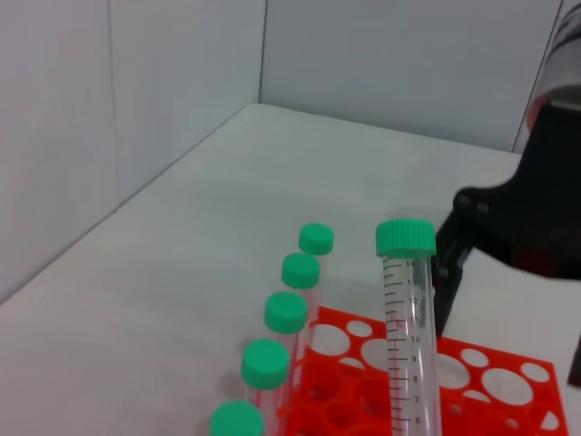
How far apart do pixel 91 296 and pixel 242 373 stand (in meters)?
0.23

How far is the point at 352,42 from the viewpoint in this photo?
76.9 cm

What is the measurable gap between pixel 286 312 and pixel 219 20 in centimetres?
48.2

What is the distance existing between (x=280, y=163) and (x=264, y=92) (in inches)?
8.60

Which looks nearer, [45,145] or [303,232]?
[303,232]

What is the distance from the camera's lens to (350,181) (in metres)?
0.64

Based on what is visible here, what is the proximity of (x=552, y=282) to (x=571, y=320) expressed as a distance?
5.2 centimetres

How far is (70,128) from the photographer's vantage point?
1.443 feet

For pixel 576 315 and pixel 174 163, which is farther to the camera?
pixel 174 163

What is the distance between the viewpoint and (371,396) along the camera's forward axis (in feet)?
1.03

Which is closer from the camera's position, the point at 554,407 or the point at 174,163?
the point at 554,407

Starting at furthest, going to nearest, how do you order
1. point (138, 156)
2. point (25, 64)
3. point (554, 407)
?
point (138, 156)
point (25, 64)
point (554, 407)

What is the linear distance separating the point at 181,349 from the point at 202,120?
0.35 meters

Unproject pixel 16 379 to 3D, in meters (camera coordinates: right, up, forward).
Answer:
(-0.170, -0.101, 0.354)

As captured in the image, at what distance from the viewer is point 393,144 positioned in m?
0.75

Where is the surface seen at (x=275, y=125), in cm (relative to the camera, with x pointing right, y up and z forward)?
(-1.2, 13.1, 76.1)

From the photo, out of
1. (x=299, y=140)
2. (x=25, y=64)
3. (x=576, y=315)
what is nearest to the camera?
(x=25, y=64)

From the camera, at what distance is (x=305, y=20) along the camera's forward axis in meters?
0.77

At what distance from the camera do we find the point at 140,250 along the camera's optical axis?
1.586 ft

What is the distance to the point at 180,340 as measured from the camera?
0.40 metres

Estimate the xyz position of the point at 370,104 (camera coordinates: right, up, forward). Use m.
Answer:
(0.125, 0.168, 0.803)

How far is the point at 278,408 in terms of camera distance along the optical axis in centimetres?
24.7

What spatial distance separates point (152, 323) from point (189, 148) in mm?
297
